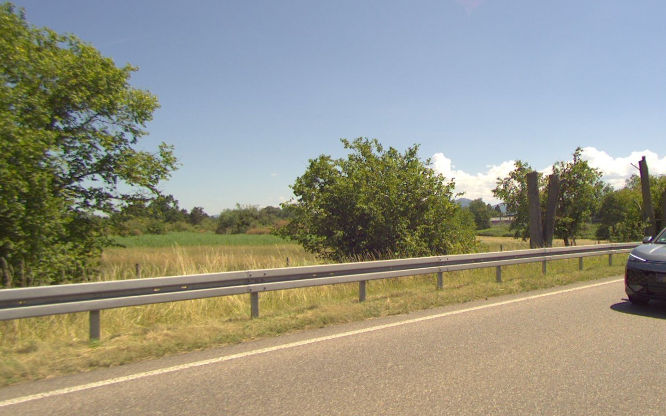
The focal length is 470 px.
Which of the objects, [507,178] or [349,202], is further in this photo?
[507,178]

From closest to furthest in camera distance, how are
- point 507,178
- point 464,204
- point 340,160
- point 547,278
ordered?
point 547,278 < point 340,160 < point 464,204 < point 507,178

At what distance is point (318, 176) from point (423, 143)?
393 cm

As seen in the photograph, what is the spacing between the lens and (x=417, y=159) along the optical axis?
15360 millimetres

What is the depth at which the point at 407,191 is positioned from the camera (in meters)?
15.8

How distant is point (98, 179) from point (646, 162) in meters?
37.1

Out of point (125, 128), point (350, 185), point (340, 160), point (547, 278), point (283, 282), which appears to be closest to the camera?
point (283, 282)

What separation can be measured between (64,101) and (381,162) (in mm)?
9133

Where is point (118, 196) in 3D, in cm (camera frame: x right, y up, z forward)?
(-474, 24, 1091)

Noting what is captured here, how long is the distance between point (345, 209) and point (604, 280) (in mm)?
7428

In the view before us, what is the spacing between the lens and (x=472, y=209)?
18.6 meters

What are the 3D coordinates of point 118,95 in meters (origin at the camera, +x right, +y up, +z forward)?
(-4.84, 2.45, 11.17)

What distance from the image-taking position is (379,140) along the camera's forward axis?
51.3ft

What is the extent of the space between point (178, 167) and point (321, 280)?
5.77m

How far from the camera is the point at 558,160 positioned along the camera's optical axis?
41230mm

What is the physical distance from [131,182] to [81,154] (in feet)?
3.65

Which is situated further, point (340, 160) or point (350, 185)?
point (340, 160)

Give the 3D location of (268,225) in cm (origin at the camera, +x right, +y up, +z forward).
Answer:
(-186, -51, 1408)

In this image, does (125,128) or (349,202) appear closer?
(125,128)

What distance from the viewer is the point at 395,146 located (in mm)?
16926

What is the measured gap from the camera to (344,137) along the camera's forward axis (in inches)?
604

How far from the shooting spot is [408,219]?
15.2 m

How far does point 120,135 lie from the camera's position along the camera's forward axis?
1067 centimetres
